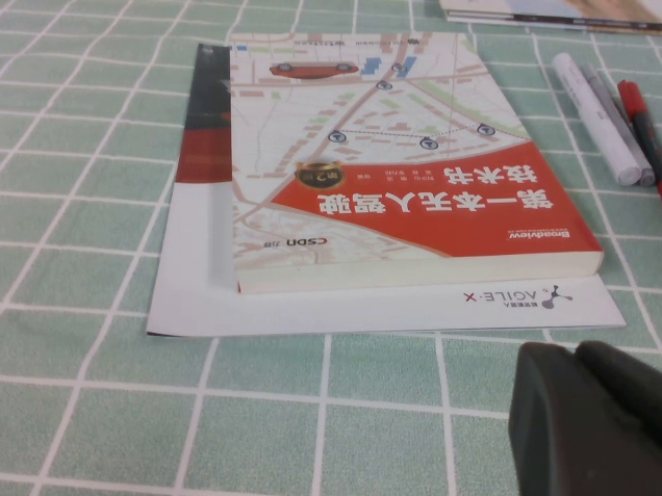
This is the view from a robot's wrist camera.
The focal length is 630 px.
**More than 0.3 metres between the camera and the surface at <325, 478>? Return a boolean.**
False

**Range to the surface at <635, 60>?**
Around 0.500 metres.

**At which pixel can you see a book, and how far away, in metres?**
<393, 176>, 0.365 metres

